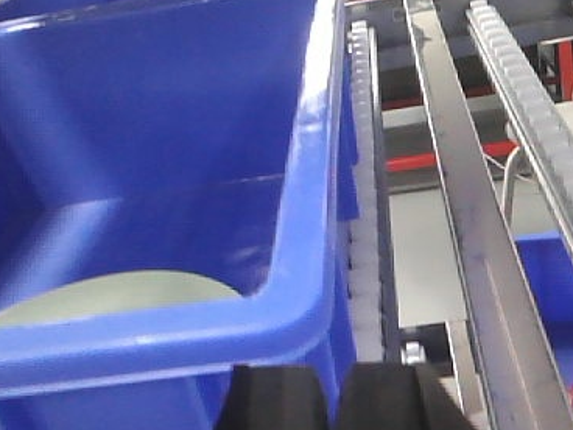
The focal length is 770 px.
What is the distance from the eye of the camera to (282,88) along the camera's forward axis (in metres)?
0.671

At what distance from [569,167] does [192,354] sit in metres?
0.479

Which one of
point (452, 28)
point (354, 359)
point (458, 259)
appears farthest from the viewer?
point (452, 28)

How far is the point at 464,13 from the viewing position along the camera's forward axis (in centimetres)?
110.6

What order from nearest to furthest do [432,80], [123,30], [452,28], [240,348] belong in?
[240,348], [123,30], [432,80], [452,28]

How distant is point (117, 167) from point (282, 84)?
173 mm

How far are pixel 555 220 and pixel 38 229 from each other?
1.463 feet

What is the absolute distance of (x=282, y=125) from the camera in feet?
2.263

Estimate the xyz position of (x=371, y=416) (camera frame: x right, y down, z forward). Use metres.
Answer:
(0.011, 0.027, 0.103)

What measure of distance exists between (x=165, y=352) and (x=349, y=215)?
0.380 meters

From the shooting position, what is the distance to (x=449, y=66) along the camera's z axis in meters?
0.832

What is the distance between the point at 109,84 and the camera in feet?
2.230

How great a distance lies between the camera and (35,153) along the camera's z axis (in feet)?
2.351

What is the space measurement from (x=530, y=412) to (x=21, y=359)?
0.804 feet

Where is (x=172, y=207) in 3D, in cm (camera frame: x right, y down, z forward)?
(-10.2, -0.6, 69.9)

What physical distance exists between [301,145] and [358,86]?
0.593 metres

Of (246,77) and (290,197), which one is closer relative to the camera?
(290,197)

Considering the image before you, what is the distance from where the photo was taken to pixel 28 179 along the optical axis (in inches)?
28.67

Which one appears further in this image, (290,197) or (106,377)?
(290,197)

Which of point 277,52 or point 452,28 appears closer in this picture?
point 277,52

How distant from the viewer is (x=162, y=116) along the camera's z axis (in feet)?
2.267

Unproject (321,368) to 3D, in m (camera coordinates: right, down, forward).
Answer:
(0.011, 0.046, 0.234)

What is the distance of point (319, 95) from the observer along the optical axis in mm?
381
